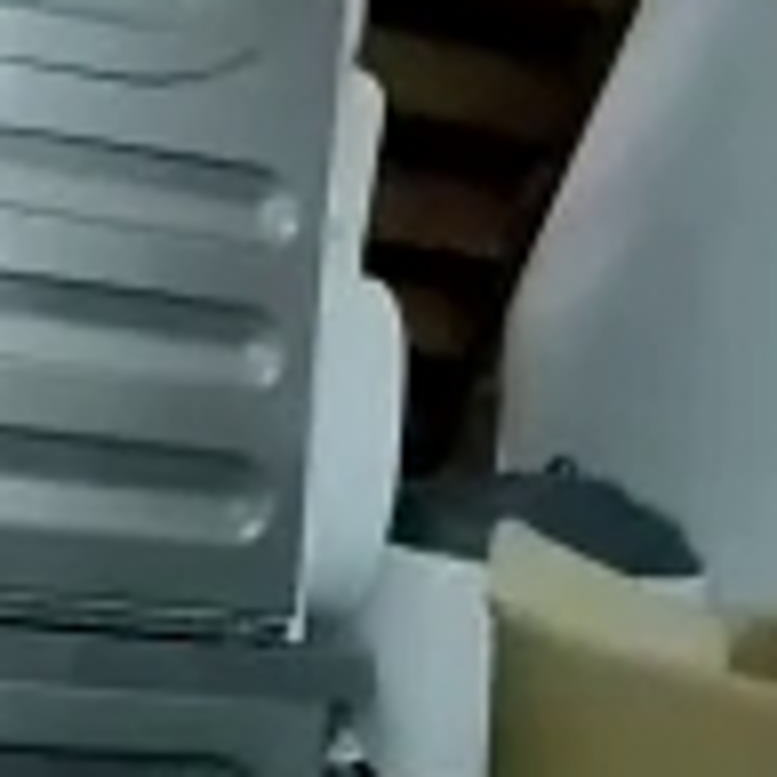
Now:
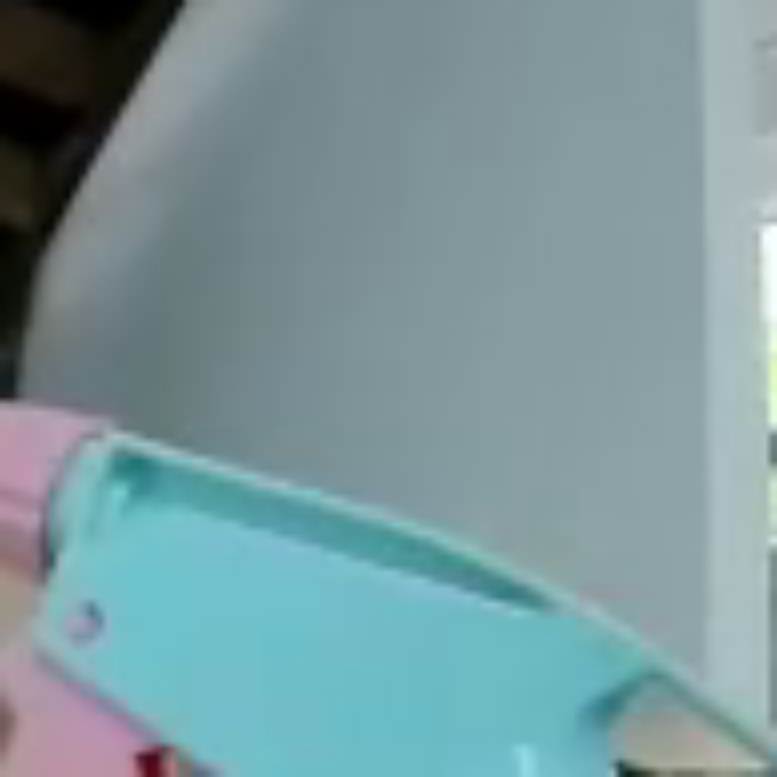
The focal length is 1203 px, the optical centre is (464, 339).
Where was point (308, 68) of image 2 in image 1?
[759, 73]
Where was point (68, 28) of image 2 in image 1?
[513, 68]
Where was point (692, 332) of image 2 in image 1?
out of view
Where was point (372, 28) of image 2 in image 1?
out of view
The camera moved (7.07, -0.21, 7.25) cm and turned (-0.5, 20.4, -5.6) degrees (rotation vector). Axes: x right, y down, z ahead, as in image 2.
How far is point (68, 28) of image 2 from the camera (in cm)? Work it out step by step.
Same point in image 1: (513, 68)
Lens distortion: too large to triangulate
Depth by eye ~ 195.0 cm
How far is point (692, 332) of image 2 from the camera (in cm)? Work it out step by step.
Same point in image 1: out of view, so can't triangulate
Depth by eye ~ 112.5 cm
